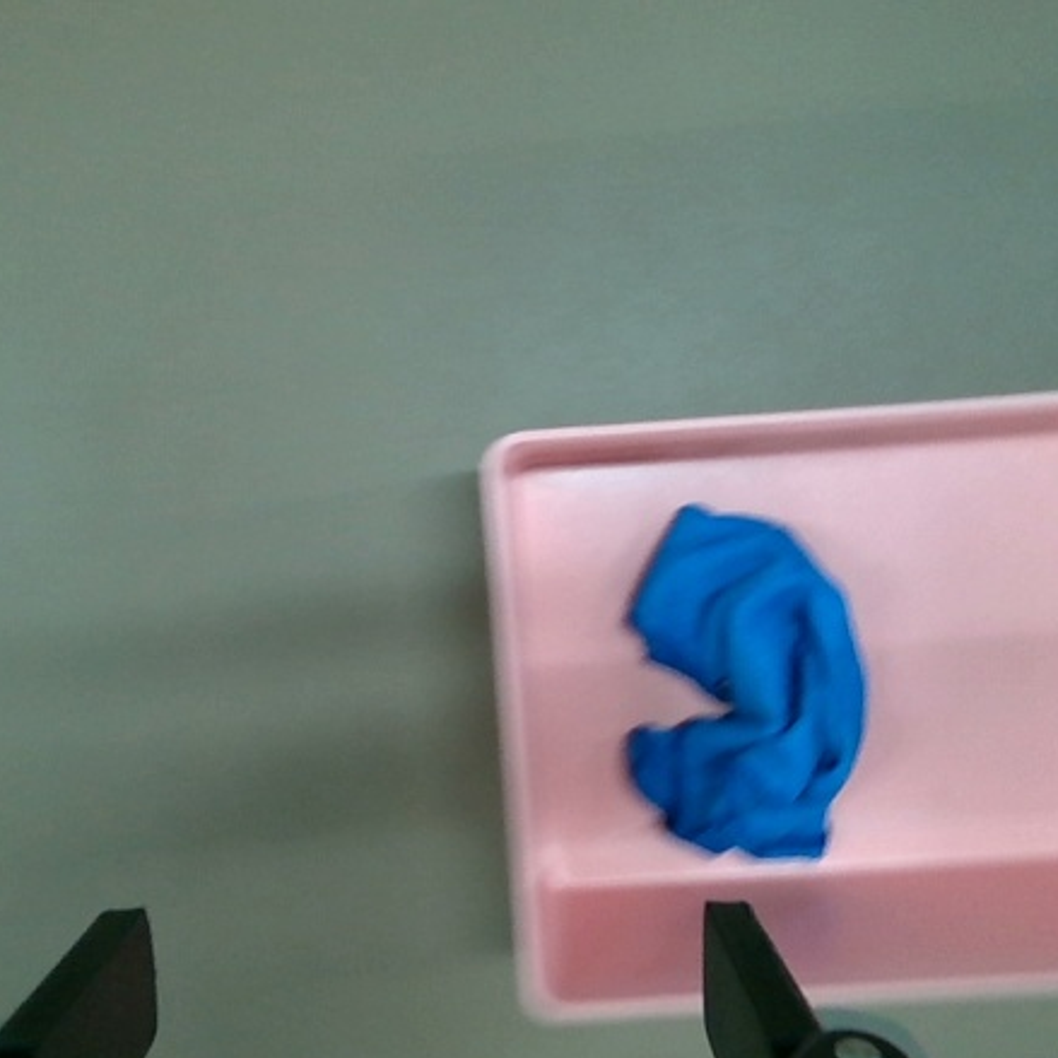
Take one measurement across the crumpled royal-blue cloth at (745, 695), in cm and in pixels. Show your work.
True size ≈ 15.9 cm
Edges: (743, 851), (749, 516)
Size in the image = √((749 − 743)² + (851 − 516)²) = 335 px
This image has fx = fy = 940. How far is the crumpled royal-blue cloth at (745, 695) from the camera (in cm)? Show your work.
Depth = focal length × true size / size in the image = 940 × 15.9 / 335 = 44.6 cm
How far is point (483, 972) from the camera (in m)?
0.488
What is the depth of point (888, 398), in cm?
44.2
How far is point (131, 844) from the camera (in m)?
0.486
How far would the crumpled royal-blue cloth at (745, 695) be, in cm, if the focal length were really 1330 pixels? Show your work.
Depth = focal length × true size / size in the image = 1330 × 15.9 / 335 = 63.1 cm
